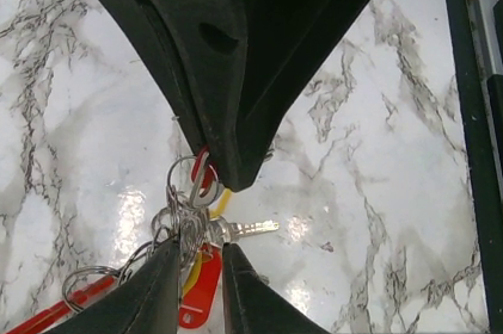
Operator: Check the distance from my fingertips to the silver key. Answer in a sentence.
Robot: The silver key is 0.145m away.
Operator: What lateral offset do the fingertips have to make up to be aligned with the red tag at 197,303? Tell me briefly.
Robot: Roughly 0.007m to the left.
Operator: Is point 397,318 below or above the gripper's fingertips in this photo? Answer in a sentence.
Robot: Point 397,318 appears below the gripper's fingertips in the photo.
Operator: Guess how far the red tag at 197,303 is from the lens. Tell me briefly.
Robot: Around 0.268m.
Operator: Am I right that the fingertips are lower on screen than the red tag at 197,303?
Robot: No.
